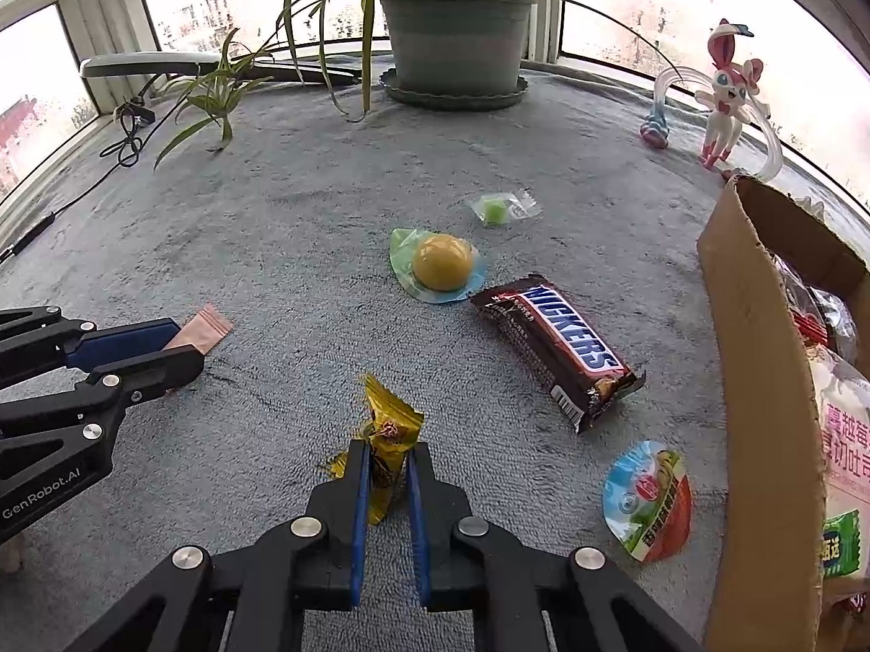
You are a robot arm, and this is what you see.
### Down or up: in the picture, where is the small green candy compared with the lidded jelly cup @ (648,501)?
Up.

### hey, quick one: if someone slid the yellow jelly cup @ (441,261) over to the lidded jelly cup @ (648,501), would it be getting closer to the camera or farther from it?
Closer.

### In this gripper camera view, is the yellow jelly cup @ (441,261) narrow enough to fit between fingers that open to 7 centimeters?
Yes.

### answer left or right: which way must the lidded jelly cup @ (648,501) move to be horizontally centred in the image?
Left.

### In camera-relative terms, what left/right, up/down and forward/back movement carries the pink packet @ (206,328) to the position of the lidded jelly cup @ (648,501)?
17.2 centimeters to the right; 6.1 centimeters down; 7.9 centimeters back.

